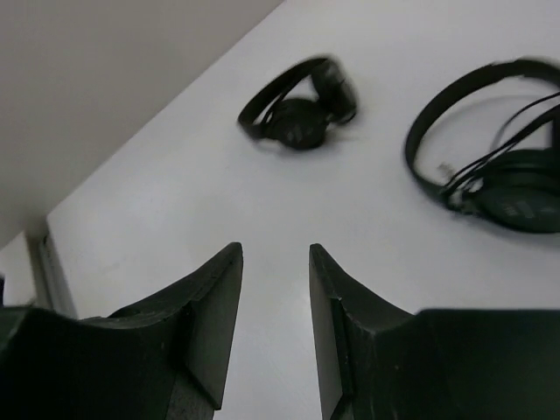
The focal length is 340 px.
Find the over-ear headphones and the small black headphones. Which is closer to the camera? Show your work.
Over-ear headphones: pixel (510, 188), depth ≈ 23.1 cm
Small black headphones: pixel (296, 122), depth ≈ 38.6 cm
Comparison: 23.1 < 38.6
Closer: over-ear headphones
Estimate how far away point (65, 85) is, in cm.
55.9
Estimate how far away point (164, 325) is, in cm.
6.2
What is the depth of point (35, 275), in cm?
51.5
